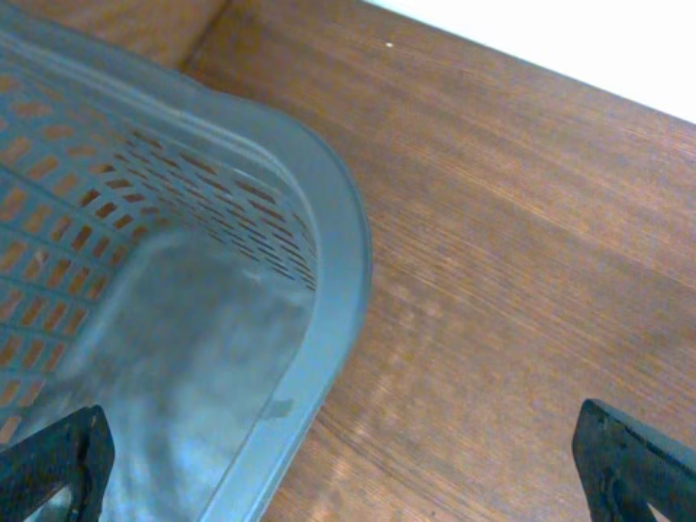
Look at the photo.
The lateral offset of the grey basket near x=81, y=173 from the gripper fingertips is 0.211 m to the left.
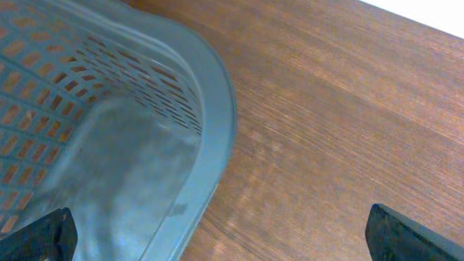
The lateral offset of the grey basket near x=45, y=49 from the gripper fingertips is 0.200 m to the left.
